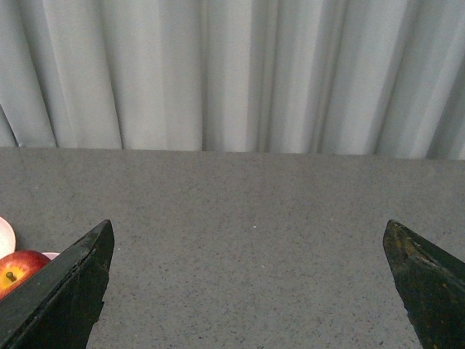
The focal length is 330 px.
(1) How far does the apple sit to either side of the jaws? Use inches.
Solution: left by 7.9
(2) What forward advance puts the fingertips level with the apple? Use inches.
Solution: 5.4
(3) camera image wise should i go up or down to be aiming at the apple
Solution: down
